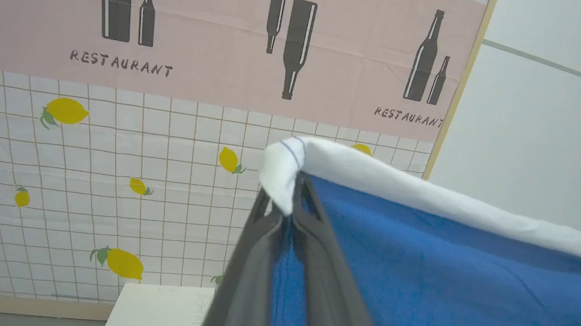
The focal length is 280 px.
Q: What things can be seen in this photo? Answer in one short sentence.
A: A dark gripper, a blue and white cloth, a printed backdrop and a plain pale wall are in view.
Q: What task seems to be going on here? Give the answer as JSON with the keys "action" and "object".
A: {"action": "gripping and holding up", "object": "blue and white cloth"}
Q: the depth at the point at (192, 150) (cm)?
A: Estimated at 56.2cm.
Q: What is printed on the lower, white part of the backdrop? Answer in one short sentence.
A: It has a grid of thin dark lines with yellow lemons scattered over it.
Q: Where along the depth axis is the backdrop panel at (84, 165), counting from the camera (cm)?
A: Roughly 53.2cm.
